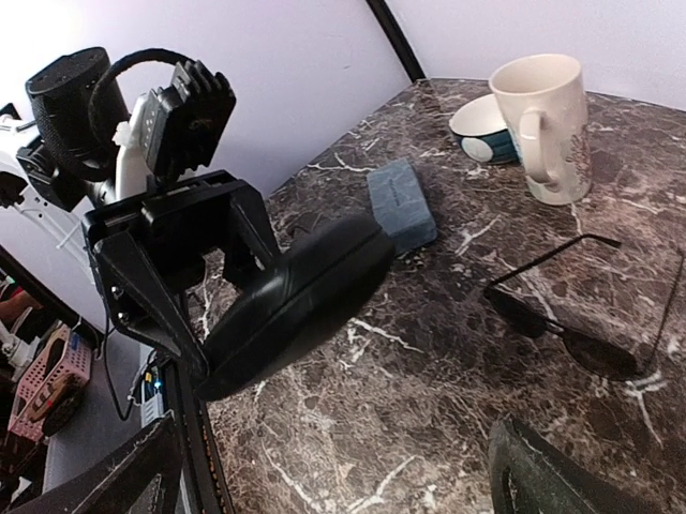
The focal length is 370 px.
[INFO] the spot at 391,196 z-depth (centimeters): 45.1
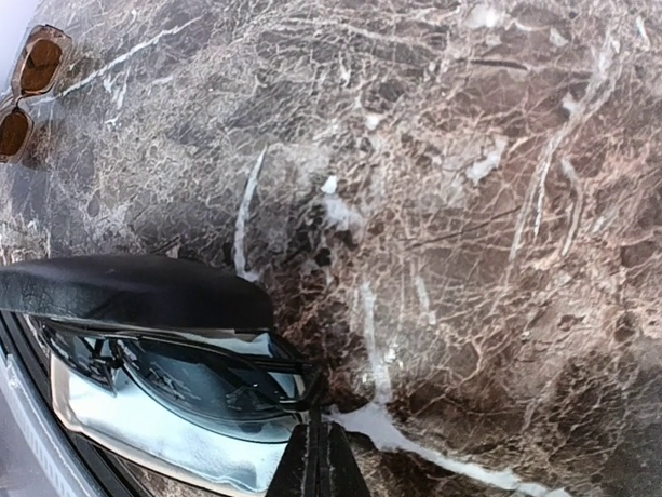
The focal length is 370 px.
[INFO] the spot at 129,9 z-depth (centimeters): 19.7
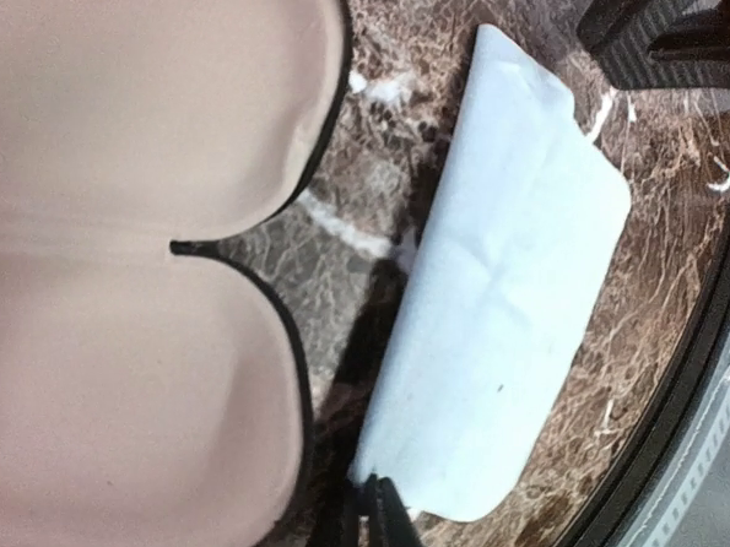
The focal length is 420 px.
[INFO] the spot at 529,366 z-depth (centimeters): 12.1
